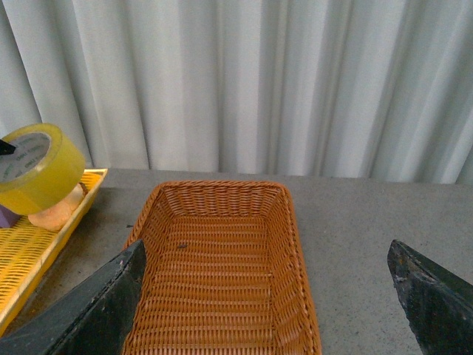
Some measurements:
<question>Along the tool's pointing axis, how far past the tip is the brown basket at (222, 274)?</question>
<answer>226 millimetres</answer>
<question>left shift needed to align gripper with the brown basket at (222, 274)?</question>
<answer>yes</answer>
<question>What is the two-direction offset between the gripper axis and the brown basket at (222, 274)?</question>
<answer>left: 29 millimetres / down: 262 millimetres</answer>
